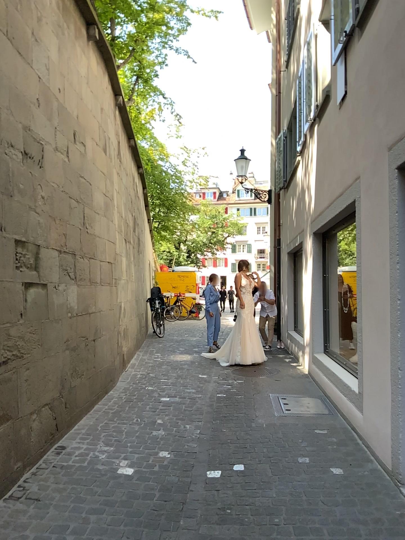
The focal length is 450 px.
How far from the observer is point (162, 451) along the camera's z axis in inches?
142

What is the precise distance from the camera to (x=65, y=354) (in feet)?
13.3

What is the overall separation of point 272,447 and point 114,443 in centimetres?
130

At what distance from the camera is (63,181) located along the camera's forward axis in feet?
13.8

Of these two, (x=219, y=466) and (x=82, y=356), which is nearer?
(x=219, y=466)

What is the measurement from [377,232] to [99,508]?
8.35ft

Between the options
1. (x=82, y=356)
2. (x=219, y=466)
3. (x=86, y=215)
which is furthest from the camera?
(x=86, y=215)

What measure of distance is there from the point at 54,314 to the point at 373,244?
2.63 metres

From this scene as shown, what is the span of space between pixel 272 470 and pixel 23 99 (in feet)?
10.8

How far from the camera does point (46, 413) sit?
3551 mm

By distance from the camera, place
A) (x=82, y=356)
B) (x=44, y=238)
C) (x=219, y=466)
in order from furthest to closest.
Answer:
(x=82, y=356)
(x=44, y=238)
(x=219, y=466)

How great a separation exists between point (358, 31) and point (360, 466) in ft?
11.1

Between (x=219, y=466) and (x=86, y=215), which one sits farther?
(x=86, y=215)

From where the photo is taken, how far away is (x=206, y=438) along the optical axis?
3881mm

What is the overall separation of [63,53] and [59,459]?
12.3 ft

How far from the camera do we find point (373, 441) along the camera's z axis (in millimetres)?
3334

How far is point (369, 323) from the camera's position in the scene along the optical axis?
348cm

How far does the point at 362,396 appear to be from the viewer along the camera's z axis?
3.58 meters

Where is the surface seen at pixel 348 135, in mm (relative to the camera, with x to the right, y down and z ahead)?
(1327, -1224, 4125)

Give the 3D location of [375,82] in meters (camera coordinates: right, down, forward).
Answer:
(1.27, -1.37, 3.31)

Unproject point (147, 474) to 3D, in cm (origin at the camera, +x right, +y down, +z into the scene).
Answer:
(-39, 146, 318)

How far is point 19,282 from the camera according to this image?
10.4ft
